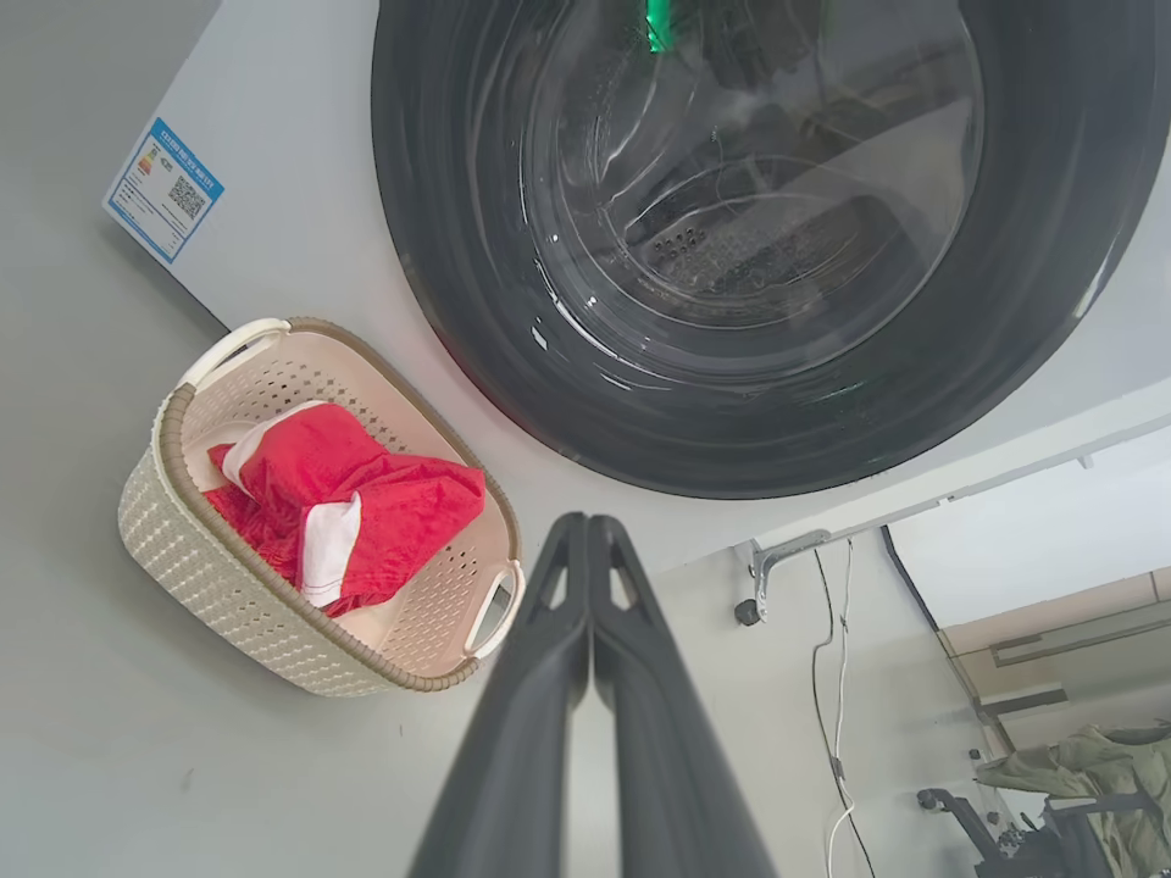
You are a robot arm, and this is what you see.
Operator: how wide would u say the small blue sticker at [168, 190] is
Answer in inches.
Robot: To fit around the small blue sticker at [168, 190], the fingers should spread 2.7 inches.
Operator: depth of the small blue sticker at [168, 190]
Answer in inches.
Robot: By my estimate, the small blue sticker at [168, 190] is 17.6 inches from the camera.
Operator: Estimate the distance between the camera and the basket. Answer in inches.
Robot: The basket sits 18.4 inches from the camera.
